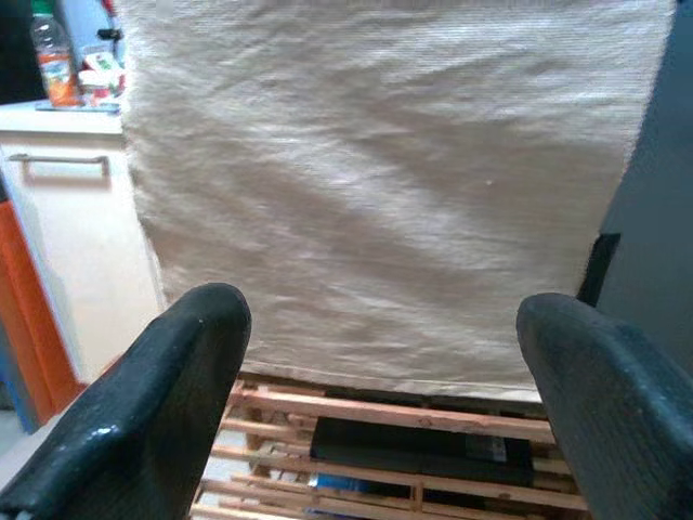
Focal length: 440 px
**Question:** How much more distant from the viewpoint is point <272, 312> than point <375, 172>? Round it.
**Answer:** About 3 inches.

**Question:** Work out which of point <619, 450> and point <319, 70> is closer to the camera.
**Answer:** Point <619, 450>.

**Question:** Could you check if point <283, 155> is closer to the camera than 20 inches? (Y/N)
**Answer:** Y.

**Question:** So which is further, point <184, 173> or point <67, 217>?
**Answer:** Point <67, 217>.

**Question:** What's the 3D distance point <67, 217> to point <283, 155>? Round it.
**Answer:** About 35 inches.

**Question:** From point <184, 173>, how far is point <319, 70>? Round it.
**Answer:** About 5 inches.

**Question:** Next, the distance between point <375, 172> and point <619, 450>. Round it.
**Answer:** About 10 inches.

